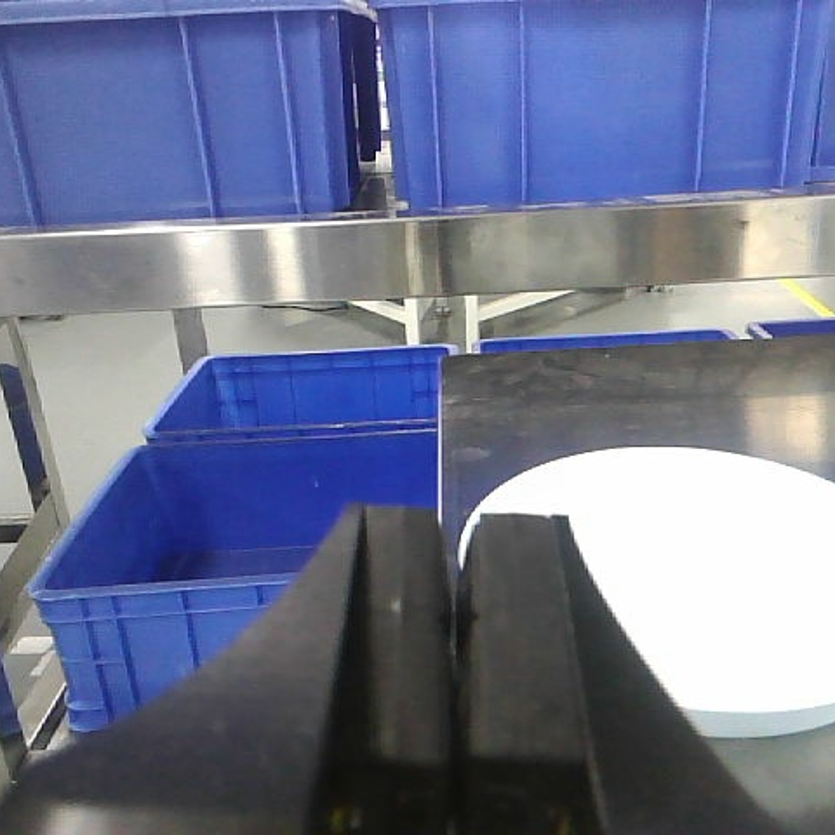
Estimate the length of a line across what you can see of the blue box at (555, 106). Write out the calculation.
Physical size ≈ 32.0 cm
Edges: (390, 106), (816, 106)
Size in the image = 816 - 390 = 426 px
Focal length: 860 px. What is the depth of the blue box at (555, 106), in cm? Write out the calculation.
Distance = focal length · physical size / size in the image = 860 · 32.0 / 426 = 64.6 cm
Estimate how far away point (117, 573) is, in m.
1.04
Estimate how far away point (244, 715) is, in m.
0.07
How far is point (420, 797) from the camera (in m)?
0.08
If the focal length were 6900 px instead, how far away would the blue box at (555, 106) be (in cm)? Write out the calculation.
Distance = focal length · physical size / size in the image = 6900 · 32.0 / 426 = 518.3 cm
